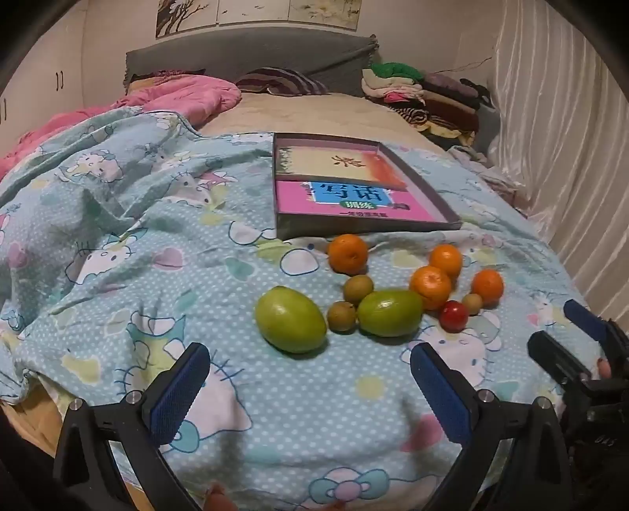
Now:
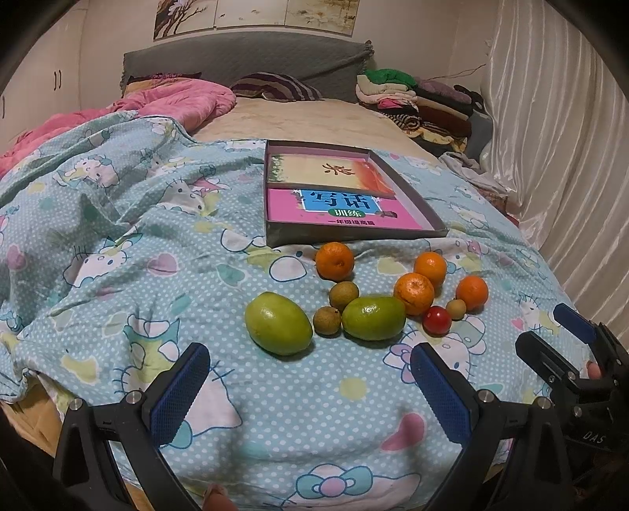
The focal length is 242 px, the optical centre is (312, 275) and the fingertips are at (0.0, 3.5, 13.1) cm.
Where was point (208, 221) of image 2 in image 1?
[216, 215]
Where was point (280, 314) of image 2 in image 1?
[292, 310]
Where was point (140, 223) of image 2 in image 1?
[145, 217]
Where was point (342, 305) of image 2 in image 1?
[356, 299]
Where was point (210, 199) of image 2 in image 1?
[217, 192]
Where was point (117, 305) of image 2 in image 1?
[120, 302]
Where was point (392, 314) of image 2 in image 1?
[409, 308]
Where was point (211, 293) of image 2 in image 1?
[219, 288]
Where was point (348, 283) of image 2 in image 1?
[363, 276]
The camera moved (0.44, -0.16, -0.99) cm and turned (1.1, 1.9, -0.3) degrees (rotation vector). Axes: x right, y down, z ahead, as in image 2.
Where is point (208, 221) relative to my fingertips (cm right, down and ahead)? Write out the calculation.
Match in image 1: (216, 215)
Lens distortion: small
Corrected for the turn = (216, 215) rotated by (-1.1, -1.9, 0.3) degrees = (207, 219)
Parallax in y = 219 - 221 = -2 px, too small to triangulate
Depth by eye ~ 22.5 cm
Right of the camera ~ -10.5 cm
Down from the camera ~ -5.4 cm
Offset = (right, down, depth) - fingertips = (-10.5, -5.4, 22.5) - (0.0, 3.5, 13.1) = (-10.5, -8.9, 9.4) cm
Would closing now pinch that exact spot? no
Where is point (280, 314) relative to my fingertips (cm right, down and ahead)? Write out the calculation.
Match in image 1: (292, 310)
Lens distortion: small
Corrected for the turn = (292, 310) rotated by (-1.1, -1.9, 0.3) degrees = (284, 315)
Parallax in x = 284 - 280 = 4 px, too small to triangulate
Depth by eye ~ 16.1 cm
Right of the camera = (x - centre x) * depth / focal length = (280 - 312) * 16.1 / 242 = -2.1 cm
Down from the camera = (y - centre y) * depth / focal length = (314 - 275) * 16.1 / 242 = 2.6 cm
Offset = (right, down, depth) - fingertips = (-2.1, 2.6, 16.1) - (0.0, 3.5, 13.1) = (-2.1, -0.9, 3.0) cm
Would closing now pinch that exact spot? no
